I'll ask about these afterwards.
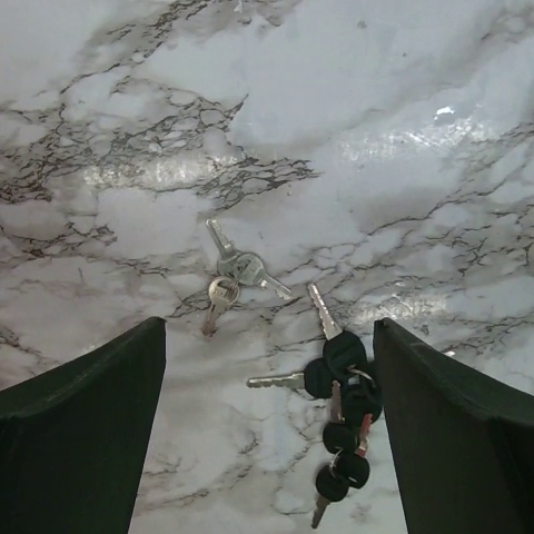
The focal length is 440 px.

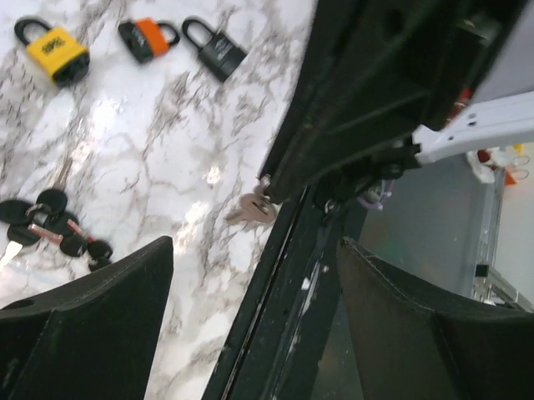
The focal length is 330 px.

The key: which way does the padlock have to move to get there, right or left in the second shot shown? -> right
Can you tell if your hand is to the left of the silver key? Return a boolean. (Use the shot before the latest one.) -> true
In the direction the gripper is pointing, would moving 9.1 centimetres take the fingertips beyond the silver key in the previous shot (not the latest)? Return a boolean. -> true
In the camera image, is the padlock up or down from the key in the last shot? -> up
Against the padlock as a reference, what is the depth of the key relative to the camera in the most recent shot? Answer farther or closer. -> closer
